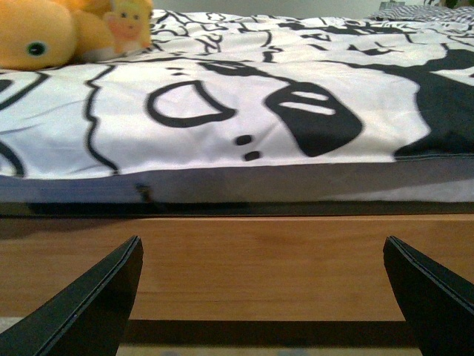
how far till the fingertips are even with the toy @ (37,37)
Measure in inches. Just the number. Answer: 9.2
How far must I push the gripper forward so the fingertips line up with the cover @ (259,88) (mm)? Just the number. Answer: 172
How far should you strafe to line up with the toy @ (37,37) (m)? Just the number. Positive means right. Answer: -0.199
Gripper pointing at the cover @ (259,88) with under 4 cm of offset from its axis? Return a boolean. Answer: True
